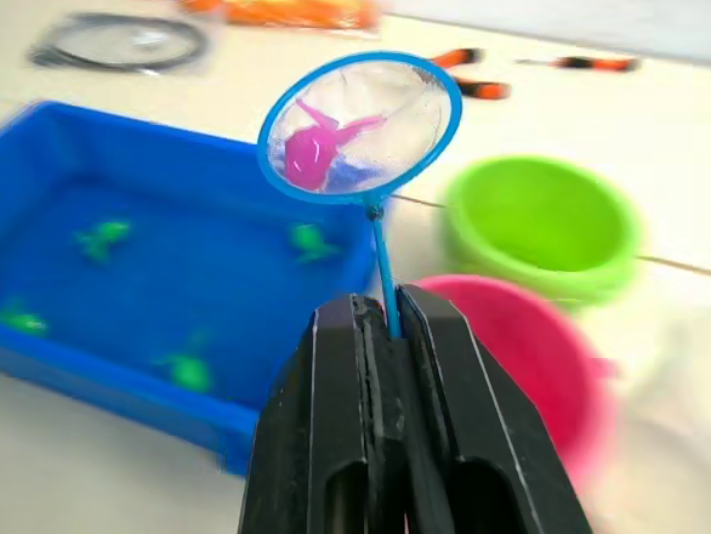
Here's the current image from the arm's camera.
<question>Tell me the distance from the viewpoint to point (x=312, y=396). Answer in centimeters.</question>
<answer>It's 6 centimeters away.</answer>
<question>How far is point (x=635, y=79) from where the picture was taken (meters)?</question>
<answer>The camera is 0.62 meters from point (x=635, y=79).</answer>
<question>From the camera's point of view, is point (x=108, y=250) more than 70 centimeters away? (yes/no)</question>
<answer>no</answer>
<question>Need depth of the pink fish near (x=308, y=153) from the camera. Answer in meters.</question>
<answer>Depth: 0.18 meters.</answer>
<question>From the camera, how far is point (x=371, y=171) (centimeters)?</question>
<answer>Point (x=371, y=171) sits about 16 centimeters away.</answer>
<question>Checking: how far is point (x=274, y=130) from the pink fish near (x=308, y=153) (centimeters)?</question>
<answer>Straight line: 2 centimeters.</answer>
